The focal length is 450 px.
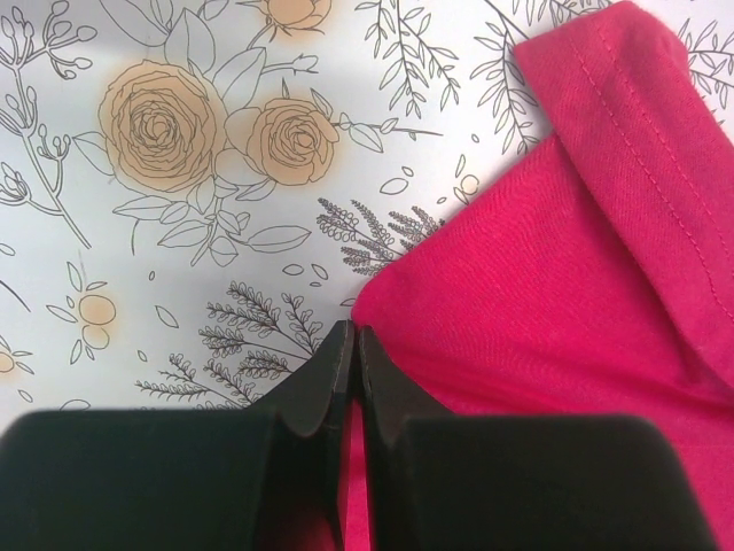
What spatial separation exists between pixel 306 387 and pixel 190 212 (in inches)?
3.21

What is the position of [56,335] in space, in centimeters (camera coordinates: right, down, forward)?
(-10.5, 2.0, 15.5)

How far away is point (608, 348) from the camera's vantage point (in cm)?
14.9

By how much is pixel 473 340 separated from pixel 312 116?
8.7 centimetres

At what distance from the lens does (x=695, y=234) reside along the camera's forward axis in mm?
133

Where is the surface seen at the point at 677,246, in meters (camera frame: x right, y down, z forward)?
(0.097, -0.010, 0.134)

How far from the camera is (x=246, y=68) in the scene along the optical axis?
133 millimetres

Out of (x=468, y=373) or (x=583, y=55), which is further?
(x=468, y=373)

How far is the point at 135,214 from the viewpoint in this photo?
14.5cm

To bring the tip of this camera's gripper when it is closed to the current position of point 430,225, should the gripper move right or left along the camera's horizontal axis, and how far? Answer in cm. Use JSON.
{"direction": "right", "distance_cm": 2.4}

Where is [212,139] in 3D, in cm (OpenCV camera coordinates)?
(-4.5, -4.3, 13.8)

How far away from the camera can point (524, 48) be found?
12.9cm

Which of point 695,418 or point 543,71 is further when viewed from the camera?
point 695,418

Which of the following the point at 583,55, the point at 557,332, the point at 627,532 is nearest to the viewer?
the point at 627,532

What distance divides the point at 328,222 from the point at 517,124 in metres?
0.065

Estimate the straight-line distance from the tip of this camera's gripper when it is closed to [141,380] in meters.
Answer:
0.078

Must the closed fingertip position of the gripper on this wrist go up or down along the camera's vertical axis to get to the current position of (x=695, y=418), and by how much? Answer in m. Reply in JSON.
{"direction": "down", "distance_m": 0.029}

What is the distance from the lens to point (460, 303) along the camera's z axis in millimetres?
146

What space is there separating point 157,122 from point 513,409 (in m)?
0.149

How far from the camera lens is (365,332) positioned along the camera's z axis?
0.435 feet

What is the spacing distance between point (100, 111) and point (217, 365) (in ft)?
0.293

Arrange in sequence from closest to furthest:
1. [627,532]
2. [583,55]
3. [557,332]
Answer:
[627,532] < [583,55] < [557,332]

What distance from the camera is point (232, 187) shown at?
0.142 m

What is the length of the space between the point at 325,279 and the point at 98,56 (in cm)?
9.6

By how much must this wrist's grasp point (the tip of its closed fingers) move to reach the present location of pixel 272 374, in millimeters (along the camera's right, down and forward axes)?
(-28, 15, 7)

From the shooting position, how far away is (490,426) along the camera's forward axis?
3.3cm

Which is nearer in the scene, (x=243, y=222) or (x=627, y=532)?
(x=627, y=532)
